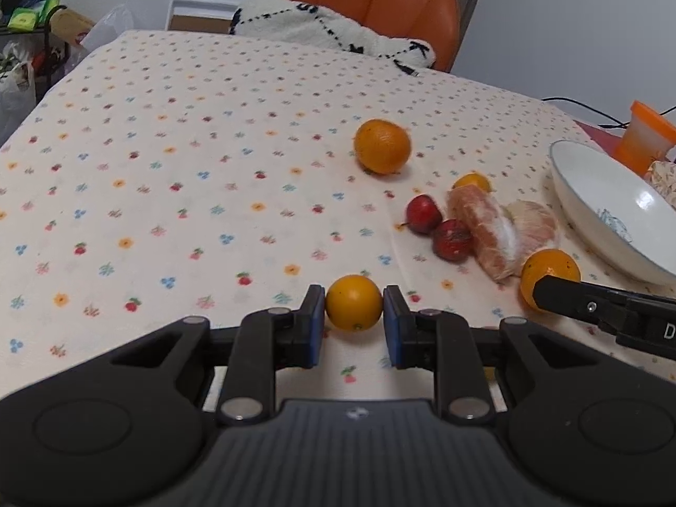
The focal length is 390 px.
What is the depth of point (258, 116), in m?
0.309
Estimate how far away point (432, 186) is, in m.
0.294
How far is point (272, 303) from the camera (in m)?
0.175
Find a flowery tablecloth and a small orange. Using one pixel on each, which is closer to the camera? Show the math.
Flowery tablecloth: pixel (152, 168), depth ≈ 22.2 cm
Small orange: pixel (353, 303), depth ≈ 14.7 cm
Depths: 14.7 < 22.2
Answer: small orange
